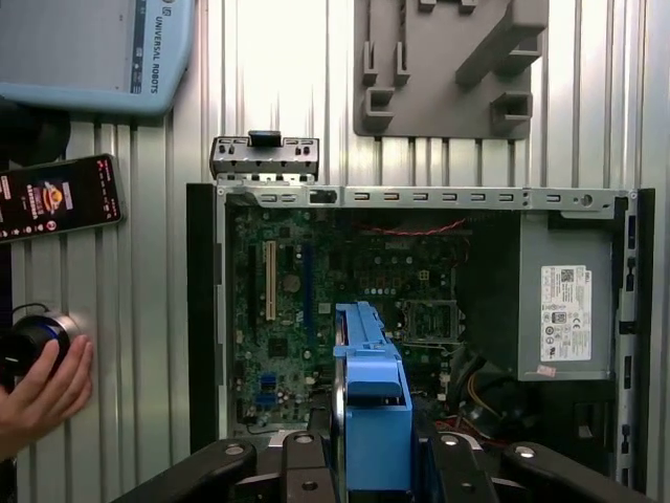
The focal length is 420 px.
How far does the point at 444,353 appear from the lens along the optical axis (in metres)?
0.475

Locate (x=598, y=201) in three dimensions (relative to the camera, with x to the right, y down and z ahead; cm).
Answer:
(20.4, -4.2, 31.7)

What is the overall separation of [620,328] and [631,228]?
0.080 metres

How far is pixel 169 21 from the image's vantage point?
43.0cm

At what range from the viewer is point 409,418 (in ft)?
0.425

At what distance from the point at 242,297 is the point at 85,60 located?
301 millimetres

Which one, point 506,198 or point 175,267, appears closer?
point 506,198

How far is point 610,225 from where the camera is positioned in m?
0.329

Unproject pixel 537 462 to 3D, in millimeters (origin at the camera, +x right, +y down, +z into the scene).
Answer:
(49, 50, 100)

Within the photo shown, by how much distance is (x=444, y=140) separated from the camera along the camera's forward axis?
0.486 meters

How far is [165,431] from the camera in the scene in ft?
1.565

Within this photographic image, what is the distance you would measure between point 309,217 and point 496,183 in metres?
0.225

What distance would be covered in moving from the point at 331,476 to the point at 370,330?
107 millimetres

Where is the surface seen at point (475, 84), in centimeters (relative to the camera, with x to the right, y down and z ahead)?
(16.3, -19.9, 47.6)

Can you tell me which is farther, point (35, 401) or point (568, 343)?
point (35, 401)

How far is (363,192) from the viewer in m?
0.308

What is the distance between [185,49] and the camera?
0.435 m

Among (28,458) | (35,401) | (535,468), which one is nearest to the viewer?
(535,468)

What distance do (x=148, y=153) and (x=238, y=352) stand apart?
0.247m

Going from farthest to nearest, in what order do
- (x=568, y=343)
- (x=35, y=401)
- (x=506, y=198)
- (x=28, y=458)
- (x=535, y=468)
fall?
(x=28, y=458), (x=35, y=401), (x=568, y=343), (x=506, y=198), (x=535, y=468)

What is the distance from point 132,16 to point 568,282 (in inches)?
19.66

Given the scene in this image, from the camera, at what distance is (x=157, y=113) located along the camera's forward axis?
43.9 cm

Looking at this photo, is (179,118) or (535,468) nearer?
(535,468)
